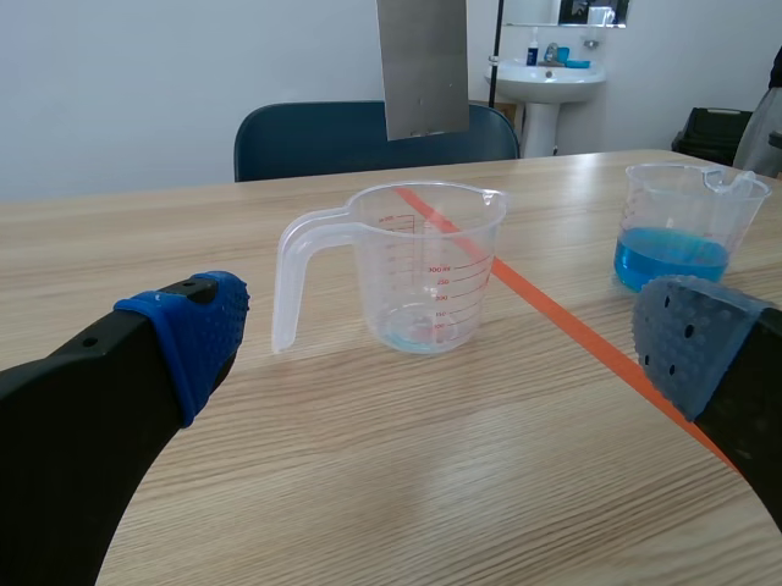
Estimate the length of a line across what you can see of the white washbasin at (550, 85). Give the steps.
Physical span ≈ 13.9 cm
Opposite edges: (550, 102), (552, 67)
Span in the image = √((552 - 550)² + (102 - 67)²) = 35 px
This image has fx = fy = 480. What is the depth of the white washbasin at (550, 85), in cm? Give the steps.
Distance = focal length × physical span / span in the image = 480 × 13.9 / 35 = 190.6 cm
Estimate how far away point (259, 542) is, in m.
0.186
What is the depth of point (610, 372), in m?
0.285
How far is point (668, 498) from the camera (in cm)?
20.8
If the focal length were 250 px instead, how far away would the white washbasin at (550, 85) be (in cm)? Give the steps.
Distance = focal length × physical span / span in the image = 250 × 13.9 / 35 = 99.3 cm
